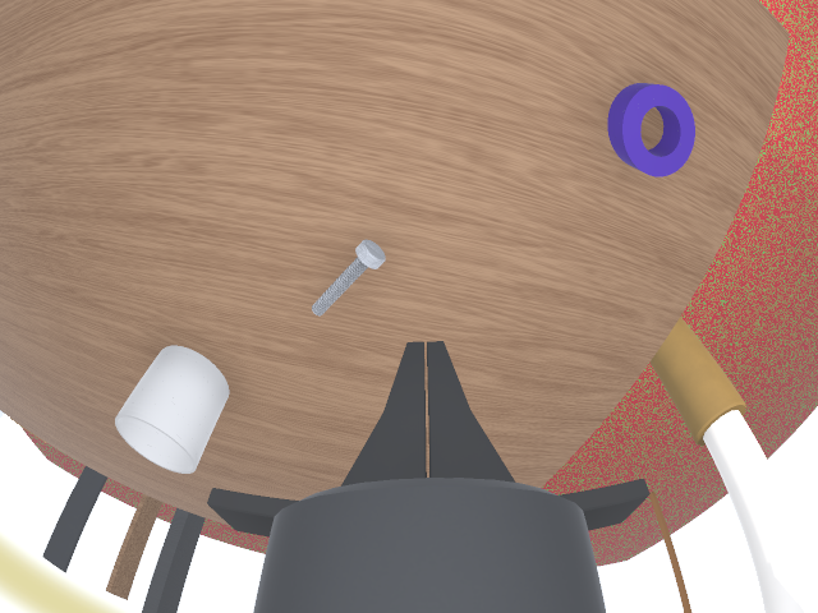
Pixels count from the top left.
I need to line up with the roll of tape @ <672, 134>. How far sideways? About 6.2 inches right.
What is the distance that the fingertips are from the bolt? approx 3.6 inches
Looking down the gripper's axis, how far ahead of the tips is the mug? Still 1.6 inches.
In which direction and by how much should the end effector translate sideways to align with the mug? Close to 7.9 inches left.
How far would the fingers have to move in a straight line to touch pixel <487, 55>? About 6.3 inches.
Determine the left-right offset of pixel <123, 317> from the fingertips. Roughly 11.4 inches left for pixel <123, 317>.
how far pixel <586, 355> from gripper fingers I'd put it at 7.9 inches.
how far do the fingers have to go forward to get to the roll of tape 3.5 inches in the pointing direction.
